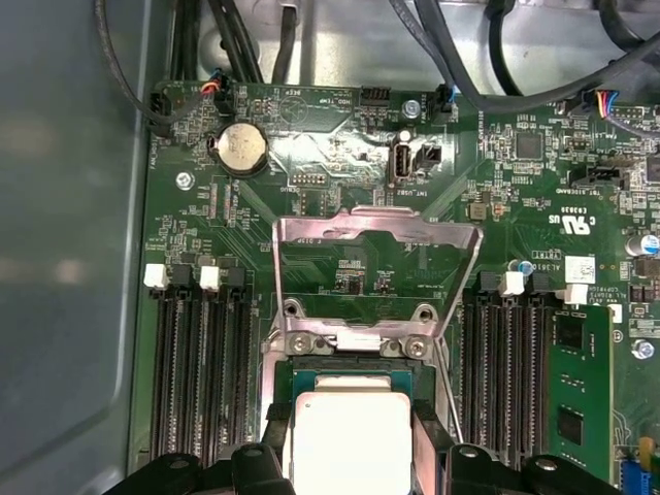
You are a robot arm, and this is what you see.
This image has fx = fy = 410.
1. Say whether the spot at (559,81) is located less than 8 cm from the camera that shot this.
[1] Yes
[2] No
[2] No
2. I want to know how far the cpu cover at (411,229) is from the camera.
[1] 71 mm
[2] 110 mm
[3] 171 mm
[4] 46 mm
[3] 171 mm
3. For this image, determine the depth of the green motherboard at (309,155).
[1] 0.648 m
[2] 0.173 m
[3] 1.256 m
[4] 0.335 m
[2] 0.173 m
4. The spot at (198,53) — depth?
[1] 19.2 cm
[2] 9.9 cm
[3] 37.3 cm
[1] 19.2 cm
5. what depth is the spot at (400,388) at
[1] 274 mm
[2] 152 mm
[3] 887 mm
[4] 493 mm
[2] 152 mm
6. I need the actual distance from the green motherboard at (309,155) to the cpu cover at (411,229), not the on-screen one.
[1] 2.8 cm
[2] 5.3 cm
[2] 5.3 cm
